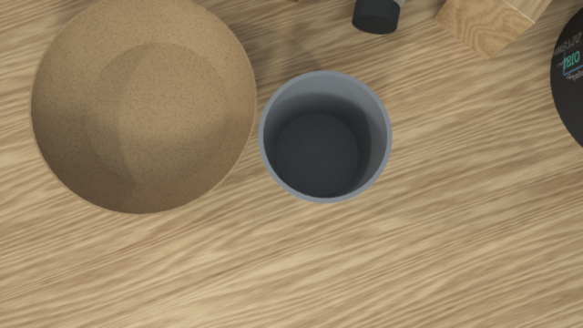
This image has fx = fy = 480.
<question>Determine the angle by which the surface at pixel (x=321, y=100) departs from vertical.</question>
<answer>4°</answer>
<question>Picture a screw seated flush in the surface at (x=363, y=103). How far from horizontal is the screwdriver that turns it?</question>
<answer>2°</answer>
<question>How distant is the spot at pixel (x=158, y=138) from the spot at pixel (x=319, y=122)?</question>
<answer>11.0 centimeters</answer>
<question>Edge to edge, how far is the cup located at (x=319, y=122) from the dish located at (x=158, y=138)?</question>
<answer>0.8 centimeters</answer>
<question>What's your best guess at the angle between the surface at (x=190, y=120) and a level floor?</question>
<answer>0°</answer>
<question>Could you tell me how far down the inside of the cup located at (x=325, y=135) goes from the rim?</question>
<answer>8.0 centimeters</answer>
